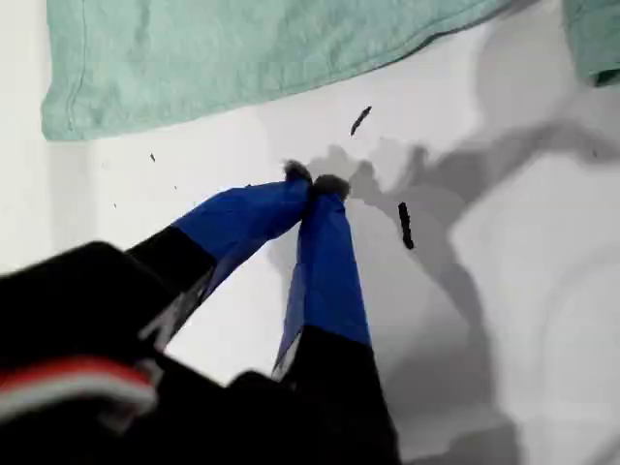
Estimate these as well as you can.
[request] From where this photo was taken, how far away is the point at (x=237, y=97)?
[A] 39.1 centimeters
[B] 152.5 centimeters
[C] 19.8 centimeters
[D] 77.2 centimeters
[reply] [C]
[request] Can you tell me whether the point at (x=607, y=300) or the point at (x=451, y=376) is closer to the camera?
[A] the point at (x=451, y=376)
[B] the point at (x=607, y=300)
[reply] [B]
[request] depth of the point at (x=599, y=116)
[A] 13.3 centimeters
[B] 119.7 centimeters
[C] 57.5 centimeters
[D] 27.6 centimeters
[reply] [A]
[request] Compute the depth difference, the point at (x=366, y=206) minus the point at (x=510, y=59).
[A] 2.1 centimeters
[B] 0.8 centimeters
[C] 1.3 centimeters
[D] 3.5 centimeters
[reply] [D]
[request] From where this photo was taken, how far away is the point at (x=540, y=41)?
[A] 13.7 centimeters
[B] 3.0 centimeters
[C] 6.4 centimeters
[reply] [A]
